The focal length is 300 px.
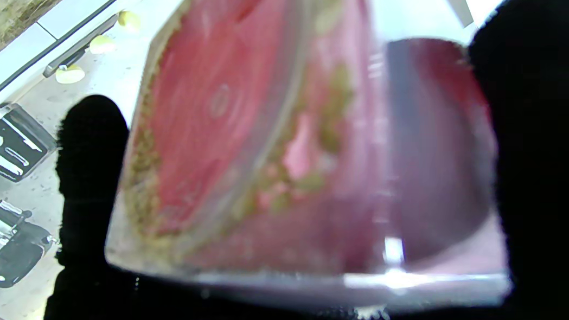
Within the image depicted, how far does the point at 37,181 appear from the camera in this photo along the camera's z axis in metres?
0.481

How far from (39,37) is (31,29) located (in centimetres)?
1.7

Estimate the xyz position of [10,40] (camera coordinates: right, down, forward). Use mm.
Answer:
(-389, -170, 374)

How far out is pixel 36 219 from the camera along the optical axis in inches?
19.00

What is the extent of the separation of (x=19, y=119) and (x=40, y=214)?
17.2 centimetres

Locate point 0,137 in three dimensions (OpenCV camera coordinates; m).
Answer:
(-0.485, -0.038, 0.452)

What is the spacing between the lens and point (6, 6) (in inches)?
11.74

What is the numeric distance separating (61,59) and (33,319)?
0.475 metres

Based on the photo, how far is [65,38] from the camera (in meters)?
0.504

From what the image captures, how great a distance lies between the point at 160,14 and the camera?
60.0cm

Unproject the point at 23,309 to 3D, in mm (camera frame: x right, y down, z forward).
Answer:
(-463, 268, 478)

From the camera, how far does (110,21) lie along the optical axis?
0.546m

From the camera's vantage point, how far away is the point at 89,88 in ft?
1.720

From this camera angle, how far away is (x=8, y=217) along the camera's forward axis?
0.461 metres

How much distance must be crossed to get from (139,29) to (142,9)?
44 mm

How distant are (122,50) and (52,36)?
0.119 meters

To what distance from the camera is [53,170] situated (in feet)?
1.623
